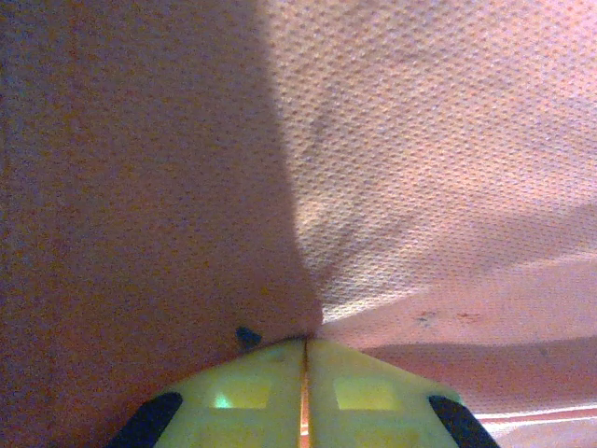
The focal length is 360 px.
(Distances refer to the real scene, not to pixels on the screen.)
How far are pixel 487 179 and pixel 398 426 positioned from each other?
0.188 feet

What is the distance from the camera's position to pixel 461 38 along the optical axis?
64 mm

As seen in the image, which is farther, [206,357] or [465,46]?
[206,357]

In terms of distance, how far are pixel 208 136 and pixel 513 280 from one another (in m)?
0.096

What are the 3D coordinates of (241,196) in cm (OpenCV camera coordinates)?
(-1.2, -0.6, 7.7)

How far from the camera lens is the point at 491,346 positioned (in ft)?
0.409

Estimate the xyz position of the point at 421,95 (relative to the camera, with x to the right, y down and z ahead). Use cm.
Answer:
(2.4, -2.5, 6.9)

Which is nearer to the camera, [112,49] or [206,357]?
[112,49]

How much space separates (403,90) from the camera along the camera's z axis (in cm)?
6.8

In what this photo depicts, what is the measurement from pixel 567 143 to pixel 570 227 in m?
0.027

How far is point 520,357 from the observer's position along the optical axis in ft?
0.413

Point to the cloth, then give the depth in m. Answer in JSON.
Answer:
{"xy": [420, 140], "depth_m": 0.076}

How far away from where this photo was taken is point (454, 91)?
0.070m

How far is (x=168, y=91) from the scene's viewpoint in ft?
0.200

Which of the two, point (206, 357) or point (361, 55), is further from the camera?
point (206, 357)

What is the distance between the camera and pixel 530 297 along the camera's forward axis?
0.371ft

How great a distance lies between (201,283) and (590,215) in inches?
3.98

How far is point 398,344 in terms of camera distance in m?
0.110
